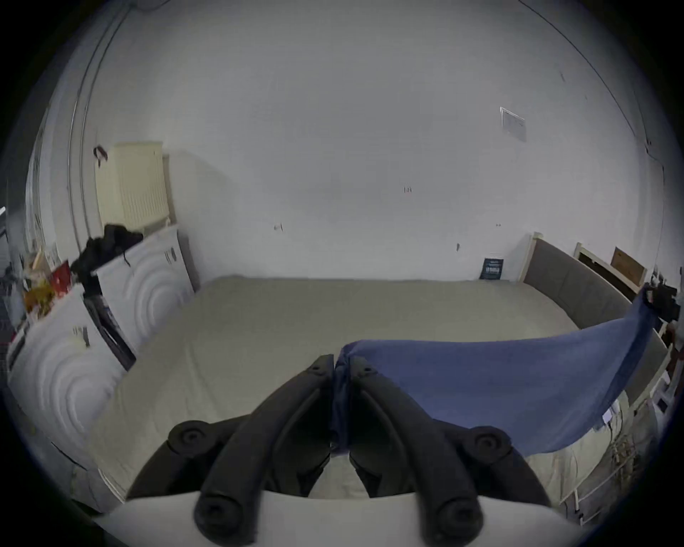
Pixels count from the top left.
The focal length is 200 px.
[request] Is the surface at <231, 364> in front of the surface at <460, 116>, as seen from the camera? Return a boolean.
[reply] True
[request] Please report the distance between the lens and the surface at <452, 265>. Answer in cm.
[reply] 106.5 cm.
[request] Check whether the distance from the camera to the surface at <287, 236> is below 50 cm. Return a boolean.
[reply] False
[request] What distance separates the surface at <379, 218> from the camera, in cm?
[reply] 96.4 cm.
[request] From this vantage point, how far off is the surface at <270, 278>, in cm?
[reply] 107.4 cm.
[request] Please report the distance between the lens and the surface at <473, 198>. Answer in cm.
[reply] 88.4 cm.
